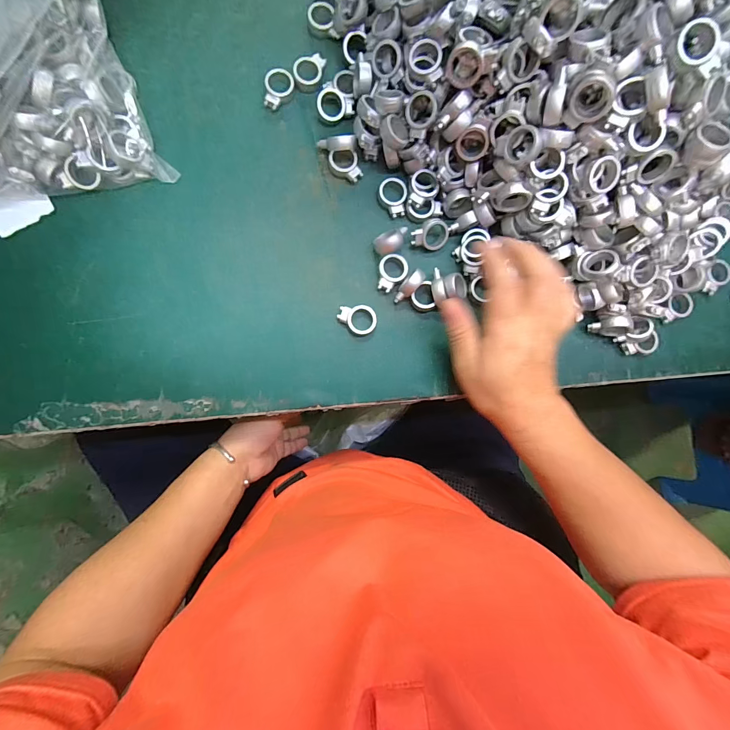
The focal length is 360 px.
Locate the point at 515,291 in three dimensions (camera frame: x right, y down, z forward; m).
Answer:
(0.106, -0.052, 0.260)

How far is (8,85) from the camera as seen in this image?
0.807 ft

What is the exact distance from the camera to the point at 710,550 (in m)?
0.258

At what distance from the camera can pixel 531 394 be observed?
0.901 ft

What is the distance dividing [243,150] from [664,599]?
45.8 centimetres

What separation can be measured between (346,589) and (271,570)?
0.152 feet

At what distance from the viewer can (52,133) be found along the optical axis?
26.1 cm

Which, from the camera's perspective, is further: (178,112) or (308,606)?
(178,112)

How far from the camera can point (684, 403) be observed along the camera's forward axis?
981 millimetres

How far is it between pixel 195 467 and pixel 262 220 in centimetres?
23.4

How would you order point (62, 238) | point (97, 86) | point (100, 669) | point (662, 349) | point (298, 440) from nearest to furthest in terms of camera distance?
point (100, 669)
point (97, 86)
point (62, 238)
point (662, 349)
point (298, 440)

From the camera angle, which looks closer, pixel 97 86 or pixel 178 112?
pixel 97 86

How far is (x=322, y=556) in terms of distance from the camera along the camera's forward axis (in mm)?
216

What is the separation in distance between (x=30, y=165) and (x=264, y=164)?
0.176 metres

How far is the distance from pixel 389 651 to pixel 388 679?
0.011 meters

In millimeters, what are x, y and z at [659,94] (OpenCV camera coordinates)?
(190, -175, 240)

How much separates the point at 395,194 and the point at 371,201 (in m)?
0.022

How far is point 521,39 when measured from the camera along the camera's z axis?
0.255 meters

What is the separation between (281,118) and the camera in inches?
12.89

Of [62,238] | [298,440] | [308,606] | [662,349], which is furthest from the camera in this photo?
[298,440]

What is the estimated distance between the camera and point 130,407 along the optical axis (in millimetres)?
297

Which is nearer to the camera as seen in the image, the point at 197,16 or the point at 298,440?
the point at 197,16

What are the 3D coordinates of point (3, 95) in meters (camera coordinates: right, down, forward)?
(-0.252, -0.187, 0.245)
